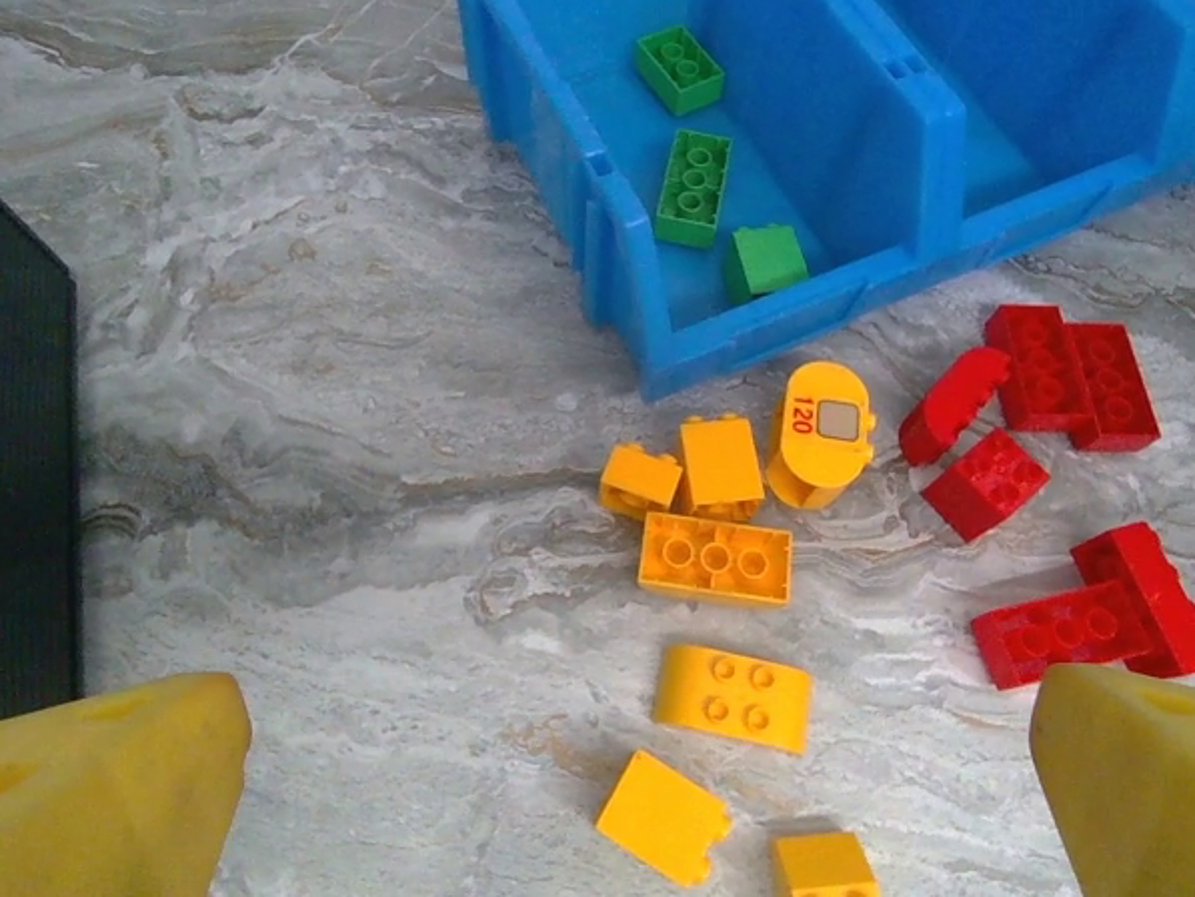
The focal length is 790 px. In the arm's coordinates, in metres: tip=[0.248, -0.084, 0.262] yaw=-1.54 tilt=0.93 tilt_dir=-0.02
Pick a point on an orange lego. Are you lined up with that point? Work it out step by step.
Orange lego: at (727, 695)
Spot straight below the gripper: (593, 795)
Error right in the picture ≈ 0.052 m
Error up in the picture ≈ 0.036 m
Picture right, in the arm's axes = (cos(yaw), sin(yaw)) = (cos(-1.54), sin(-1.54)) = (0.031, -1.000)
Picture up, in the arm's axes = (-sin(yaw), cos(yaw)) = (1.000, 0.031)
Move = error right × picture right + error up × picture up = 0.052 × (0.031, -1.000) + 0.036 × (1.000, 0.031) = (0.038, -0.051) m
New position = tip + move = (0.248, -0.084) + (0.038, -0.051) = (0.286, -0.135) m
Length of the move = √(0.038² + (-0.051)²) = 0.064 m
Lined up (within 0.02 m)? 0.064 ≥ 0.02, so no
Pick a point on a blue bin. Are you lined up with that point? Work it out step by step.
Blue bin: at (941, 101)
Spot straight below the gripper: (593, 795)
Error right in the picture ≈ 0.141 m
Error up in the picture ≈ 0.262 m
Picture right, in the arm's axes = (cos(yaw), sin(yaw)) = (cos(-1.54), sin(-1.54)) = (0.031, -1.000)
Picture up, in the arm's axes = (-sin(yaw), cos(yaw)) = (1.000, 0.031)
Move = error right × picture right + error up × picture up = 0.141 × (0.031, -1.000) + 0.262 × (1.000, 0.031) = (0.266, -0.133) m
New position = tip + move = (0.248, -0.084) + (0.266, -0.133) = (0.514, -0.217) m
Length of the move = √(0.266² + (-0.133)²) = 0.297 m
Lined up (within 0.02 m)? 0.297 ≥ 0.02, so no
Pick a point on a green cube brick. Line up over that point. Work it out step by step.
Green cube brick: at (763, 261)
Spot straight below the gripper: (593, 795)
Error right in the picture ≈ 0.078 m
Error up in the picture ≈ 0.236 m
Picture right, in the arm's axes = (cos(yaw), sin(yaw)) = (cos(-1.54), sin(-1.54)) = (0.031, -1.000)
Picture up, in the arm's axes = (-sin(yaw), cos(yaw)) = (1.000, 0.031)
Move = error right × picture right + error up × picture up = 0.078 × (0.031, -1.000) + 0.236 × (1.000, 0.031) = (0.238, -0.071) m
New position = tip + move = (0.248, -0.084) + (0.238, -0.071) = (0.486, -0.155) m
Length of the move = √(0.238² + (-0.071)²) = 0.248 m
Already lined up (within 0.02 m)? 0.248 ≥ 0.02, so no
